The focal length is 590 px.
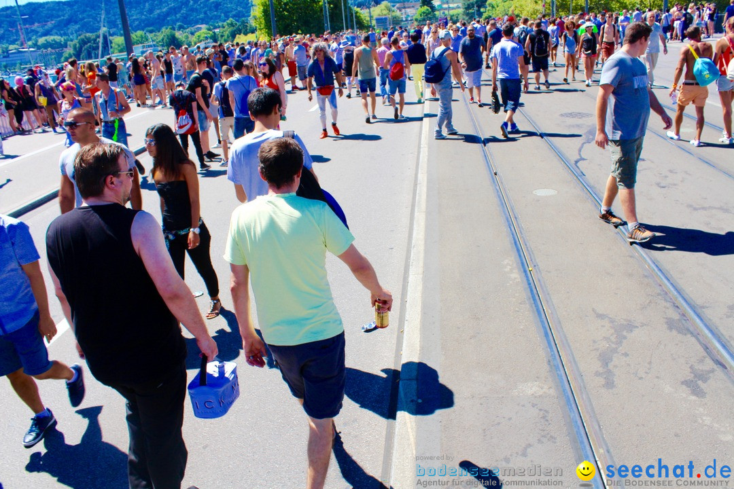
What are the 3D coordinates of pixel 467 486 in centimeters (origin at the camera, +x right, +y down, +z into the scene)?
(52, 124, 302)

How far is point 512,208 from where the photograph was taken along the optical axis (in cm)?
708

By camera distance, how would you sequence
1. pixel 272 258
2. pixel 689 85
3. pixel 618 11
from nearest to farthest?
pixel 272 258 < pixel 689 85 < pixel 618 11

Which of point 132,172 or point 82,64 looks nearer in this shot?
point 132,172

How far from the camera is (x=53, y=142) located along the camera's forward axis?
15398 millimetres

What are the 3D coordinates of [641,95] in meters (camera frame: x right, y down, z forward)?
(2.66, -1.45, 5.72)

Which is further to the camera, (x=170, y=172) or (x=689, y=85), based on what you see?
(x=689, y=85)

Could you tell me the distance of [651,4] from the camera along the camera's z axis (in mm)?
43219

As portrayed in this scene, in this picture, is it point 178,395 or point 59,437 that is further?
point 59,437

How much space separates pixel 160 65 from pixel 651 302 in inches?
798

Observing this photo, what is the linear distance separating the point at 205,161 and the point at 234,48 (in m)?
16.6

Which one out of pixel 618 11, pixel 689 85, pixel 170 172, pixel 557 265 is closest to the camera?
pixel 170 172

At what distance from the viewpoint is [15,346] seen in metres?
3.44

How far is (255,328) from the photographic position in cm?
481

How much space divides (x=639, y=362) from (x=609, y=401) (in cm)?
54

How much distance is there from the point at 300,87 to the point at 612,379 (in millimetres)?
21354

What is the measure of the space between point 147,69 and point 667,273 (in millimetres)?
22172

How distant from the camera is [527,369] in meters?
3.95

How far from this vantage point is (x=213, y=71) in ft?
43.0

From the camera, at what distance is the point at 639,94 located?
18.8 feet

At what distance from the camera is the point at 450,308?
4848mm

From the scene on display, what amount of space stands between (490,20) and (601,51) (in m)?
4.17

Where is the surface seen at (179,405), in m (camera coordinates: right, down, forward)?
(-0.93, 0.79, 2.91)
